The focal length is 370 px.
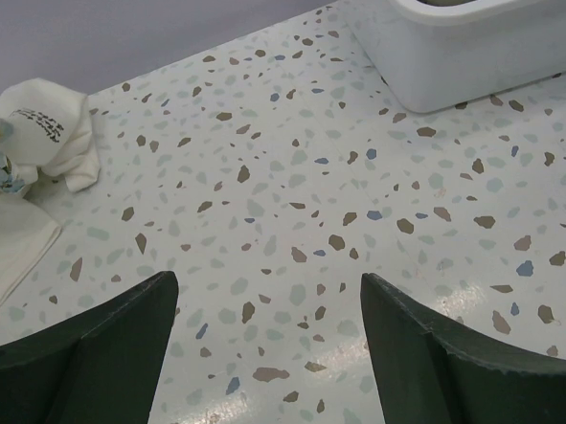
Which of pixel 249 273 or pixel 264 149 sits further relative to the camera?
pixel 264 149

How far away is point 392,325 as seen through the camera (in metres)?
0.106

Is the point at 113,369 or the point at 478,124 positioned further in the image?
the point at 478,124

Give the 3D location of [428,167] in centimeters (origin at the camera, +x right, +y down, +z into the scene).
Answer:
(15.9, -4.8, 40.6)

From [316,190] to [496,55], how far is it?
0.751 ft

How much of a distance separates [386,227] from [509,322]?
0.135 metres

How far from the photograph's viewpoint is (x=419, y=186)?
15.58 inches

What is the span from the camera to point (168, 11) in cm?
54.0

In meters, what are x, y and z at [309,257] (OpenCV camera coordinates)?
(0.027, 0.046, 0.370)

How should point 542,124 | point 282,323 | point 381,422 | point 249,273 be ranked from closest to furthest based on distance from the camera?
point 381,422, point 282,323, point 249,273, point 542,124

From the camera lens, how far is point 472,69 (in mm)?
387

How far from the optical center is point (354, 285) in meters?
0.348

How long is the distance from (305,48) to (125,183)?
313 millimetres

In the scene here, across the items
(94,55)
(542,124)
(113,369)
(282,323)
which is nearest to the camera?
(113,369)

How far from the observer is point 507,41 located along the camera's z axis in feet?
1.182

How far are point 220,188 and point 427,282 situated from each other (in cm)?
24.2

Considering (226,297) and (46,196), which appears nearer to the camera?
(226,297)

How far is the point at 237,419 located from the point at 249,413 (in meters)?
0.011

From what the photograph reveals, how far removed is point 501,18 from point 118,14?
1.548 feet

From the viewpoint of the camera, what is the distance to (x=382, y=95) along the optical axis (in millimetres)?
473

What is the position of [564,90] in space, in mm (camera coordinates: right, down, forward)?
(334, -144, 437)

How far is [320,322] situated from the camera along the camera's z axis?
1.100 feet

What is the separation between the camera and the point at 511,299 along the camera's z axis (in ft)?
1.057
